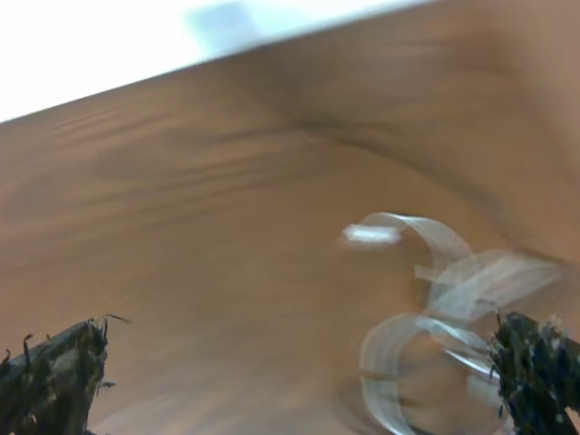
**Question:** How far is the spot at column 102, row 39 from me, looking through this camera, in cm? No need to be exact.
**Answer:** The camera is 34 centimetres from the spot at column 102, row 39.

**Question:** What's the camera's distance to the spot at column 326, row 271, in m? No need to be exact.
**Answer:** Estimated at 0.37 metres.

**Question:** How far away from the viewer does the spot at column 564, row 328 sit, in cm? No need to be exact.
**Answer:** About 37 centimetres from the camera.

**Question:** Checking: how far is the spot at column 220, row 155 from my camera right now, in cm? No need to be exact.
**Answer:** Depth: 39 centimetres.

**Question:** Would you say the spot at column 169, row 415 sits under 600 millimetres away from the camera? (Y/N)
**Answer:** Y

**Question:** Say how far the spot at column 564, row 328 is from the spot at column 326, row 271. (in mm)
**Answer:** Around 234 millimetres, point to point.

